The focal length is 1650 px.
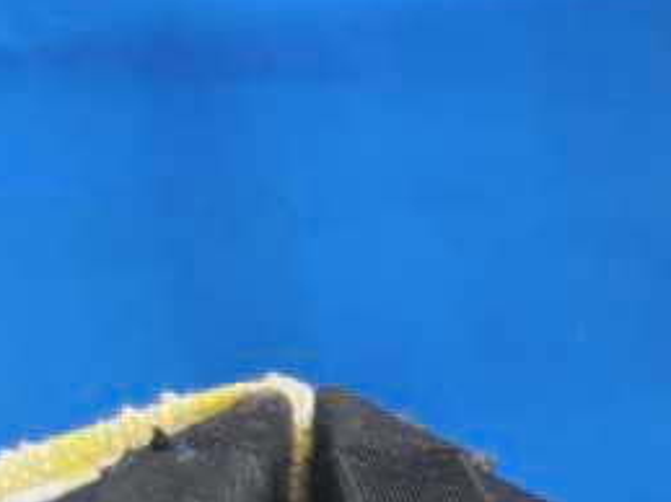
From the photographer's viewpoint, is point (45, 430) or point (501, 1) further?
point (501, 1)

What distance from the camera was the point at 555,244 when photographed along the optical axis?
32.0 cm

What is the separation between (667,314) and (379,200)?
0.060m

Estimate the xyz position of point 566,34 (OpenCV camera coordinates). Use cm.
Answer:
(4.8, -4.5, 35.2)

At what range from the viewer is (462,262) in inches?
12.52

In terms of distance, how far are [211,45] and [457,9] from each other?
53mm

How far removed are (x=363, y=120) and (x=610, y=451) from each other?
9.0cm

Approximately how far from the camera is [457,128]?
338 millimetres

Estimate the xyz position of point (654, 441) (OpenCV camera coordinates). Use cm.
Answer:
(5.7, 3.4, 29.3)

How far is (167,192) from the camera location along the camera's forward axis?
1.088 feet

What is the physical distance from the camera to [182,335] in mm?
311

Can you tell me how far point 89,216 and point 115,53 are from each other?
0.044 metres

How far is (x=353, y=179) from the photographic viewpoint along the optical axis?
331 mm

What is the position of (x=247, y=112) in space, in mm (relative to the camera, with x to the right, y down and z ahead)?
(-18, -29, 343)

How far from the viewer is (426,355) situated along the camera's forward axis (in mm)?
306

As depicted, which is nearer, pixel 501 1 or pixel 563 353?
pixel 563 353

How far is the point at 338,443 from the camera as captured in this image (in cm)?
13.8

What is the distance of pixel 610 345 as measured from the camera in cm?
30.5

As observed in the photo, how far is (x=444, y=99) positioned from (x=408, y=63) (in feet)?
0.042

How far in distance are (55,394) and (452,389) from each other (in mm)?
73
